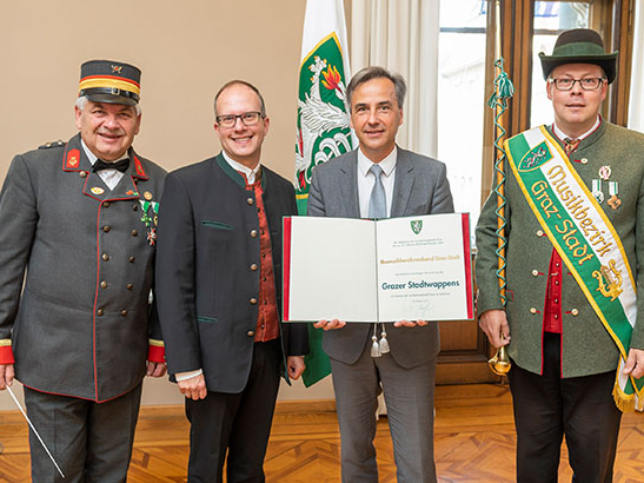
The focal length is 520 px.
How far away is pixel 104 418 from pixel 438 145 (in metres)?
2.55

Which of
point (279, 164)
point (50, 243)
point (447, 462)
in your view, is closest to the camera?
point (50, 243)

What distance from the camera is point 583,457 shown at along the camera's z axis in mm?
1671

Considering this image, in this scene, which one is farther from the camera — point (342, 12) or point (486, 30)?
point (486, 30)

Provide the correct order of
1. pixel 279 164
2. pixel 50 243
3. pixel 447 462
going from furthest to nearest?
pixel 279 164 > pixel 447 462 > pixel 50 243

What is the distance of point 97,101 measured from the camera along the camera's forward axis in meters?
1.55

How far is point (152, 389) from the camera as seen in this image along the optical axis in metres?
3.05

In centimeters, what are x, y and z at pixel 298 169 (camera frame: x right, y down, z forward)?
(-11, -35, 253)

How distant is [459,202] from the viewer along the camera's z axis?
3.43 m

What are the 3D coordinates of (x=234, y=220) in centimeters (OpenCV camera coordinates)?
(-27, -6, 163)

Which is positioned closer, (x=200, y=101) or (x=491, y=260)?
(x=491, y=260)

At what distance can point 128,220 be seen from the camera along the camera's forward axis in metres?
1.58

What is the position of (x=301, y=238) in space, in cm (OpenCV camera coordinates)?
(-6, -1, 152)

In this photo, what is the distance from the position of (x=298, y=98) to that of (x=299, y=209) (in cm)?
70

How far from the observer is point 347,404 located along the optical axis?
1681mm

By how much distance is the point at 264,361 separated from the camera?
66.2 inches

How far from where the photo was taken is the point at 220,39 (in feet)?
9.67

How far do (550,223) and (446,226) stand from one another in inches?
15.9

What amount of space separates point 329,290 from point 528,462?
0.93 m

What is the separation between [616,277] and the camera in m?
1.60

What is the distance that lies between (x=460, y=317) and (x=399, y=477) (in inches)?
24.4

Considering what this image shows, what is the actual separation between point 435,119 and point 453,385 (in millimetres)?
1765
